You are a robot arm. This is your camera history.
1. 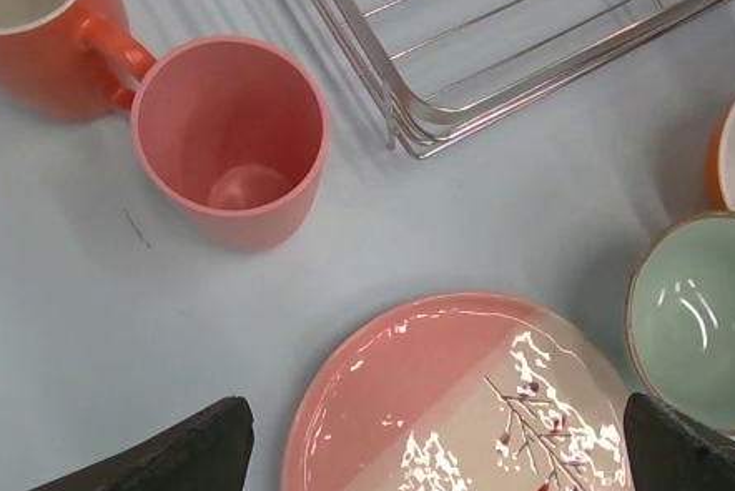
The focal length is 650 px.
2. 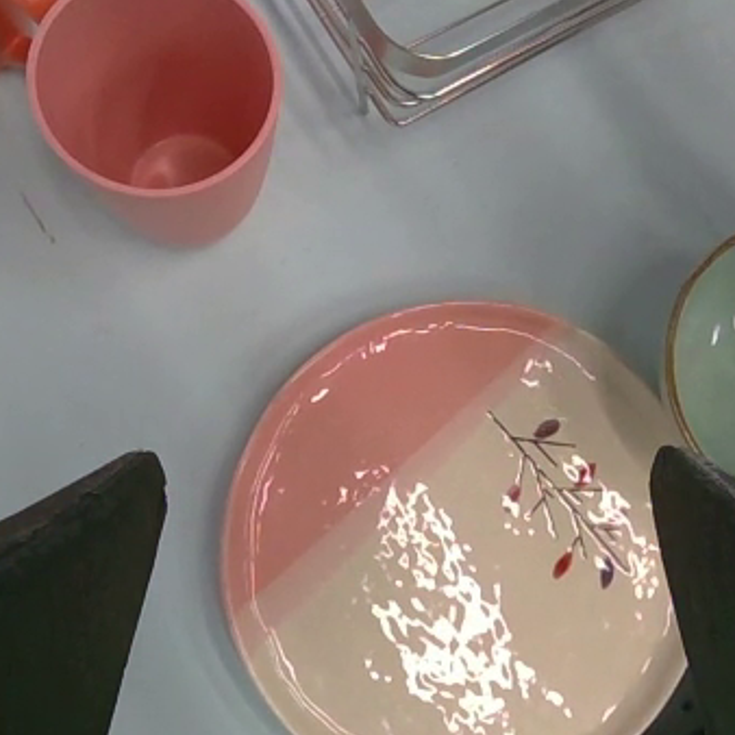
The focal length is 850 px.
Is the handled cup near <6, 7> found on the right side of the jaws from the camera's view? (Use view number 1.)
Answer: no
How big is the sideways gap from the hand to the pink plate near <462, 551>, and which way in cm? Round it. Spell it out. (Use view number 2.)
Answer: two centimetres right
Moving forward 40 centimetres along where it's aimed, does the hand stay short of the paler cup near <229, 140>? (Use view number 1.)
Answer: no
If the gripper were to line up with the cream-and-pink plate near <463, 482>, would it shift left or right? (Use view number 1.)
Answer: right
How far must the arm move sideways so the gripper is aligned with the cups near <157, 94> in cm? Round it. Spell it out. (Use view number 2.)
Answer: ten centimetres left
